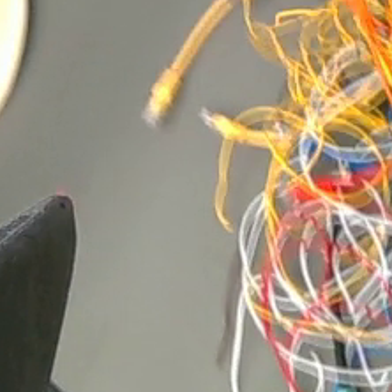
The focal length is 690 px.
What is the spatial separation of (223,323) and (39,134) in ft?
0.82

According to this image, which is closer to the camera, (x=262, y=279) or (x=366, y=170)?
(x=366, y=170)

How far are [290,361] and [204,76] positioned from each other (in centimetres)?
22.2

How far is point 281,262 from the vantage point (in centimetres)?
45.3

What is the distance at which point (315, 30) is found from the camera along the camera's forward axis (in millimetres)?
489

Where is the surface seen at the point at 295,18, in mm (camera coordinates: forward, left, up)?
(501, -74, 132)

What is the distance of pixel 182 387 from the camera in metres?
0.48

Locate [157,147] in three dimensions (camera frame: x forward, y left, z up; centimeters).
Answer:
(53.9, 2.8, 3.8)

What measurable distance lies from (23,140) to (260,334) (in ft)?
0.95

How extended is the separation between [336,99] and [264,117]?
2.27 inches

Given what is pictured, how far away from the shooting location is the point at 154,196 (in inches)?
20.83

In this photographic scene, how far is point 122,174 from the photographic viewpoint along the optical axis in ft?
1.81

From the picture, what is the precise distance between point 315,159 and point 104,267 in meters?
0.19

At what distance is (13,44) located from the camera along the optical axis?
25.36 inches

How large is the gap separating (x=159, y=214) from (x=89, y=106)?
12.8 centimetres

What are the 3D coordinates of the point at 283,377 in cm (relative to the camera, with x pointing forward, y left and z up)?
(44.1, -5.5, -11.1)

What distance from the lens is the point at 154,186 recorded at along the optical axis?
53.2cm

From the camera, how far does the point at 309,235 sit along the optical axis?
44.5 centimetres

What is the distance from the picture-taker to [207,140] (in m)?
0.52
